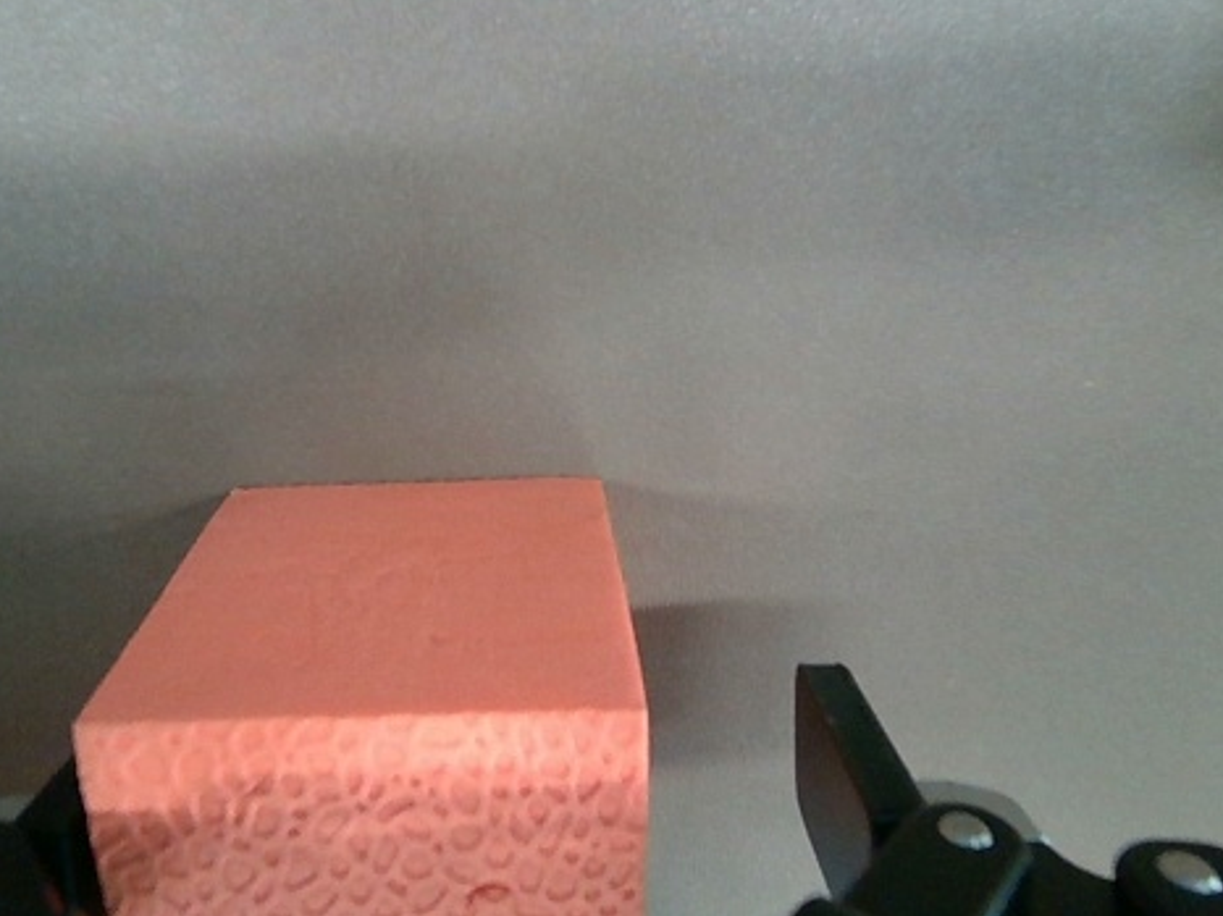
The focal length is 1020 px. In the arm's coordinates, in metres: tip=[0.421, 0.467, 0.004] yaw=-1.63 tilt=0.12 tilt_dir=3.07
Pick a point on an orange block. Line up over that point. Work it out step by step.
Orange block: pixel (379, 736)
Where the gripper would land: (500, 663)
Offset right in the picture ~ -0.008 m
Offset up in the picture ~ 0.032 m (as if seen from straight overhead; perspective puts the point's pixel below the landing spot)
Picture right, in the arm's axes = (cos(yaw), sin(yaw)) = (cos(-1.63), sin(-1.63)) = (-0.059, -0.998)
Picture up, in the arm's axes = (-sin(yaw), cos(yaw)) = (0.998, -0.059)
Move = offset right * picture right + offset up * picture up = -0.008 * (-0.059, -0.998) + 0.032 * (0.998, -0.059) = (0.032, 0.006) m
Target = tip + move = (0.421, 0.467) + (0.032, 0.006) = (0.453, 0.473) m
Distance to move = sqrt(0.032**2 + 0.006**2) = 0.033 m
Lined up to begin with (within 0.02 m)? 0.033 >= 0.02, so no
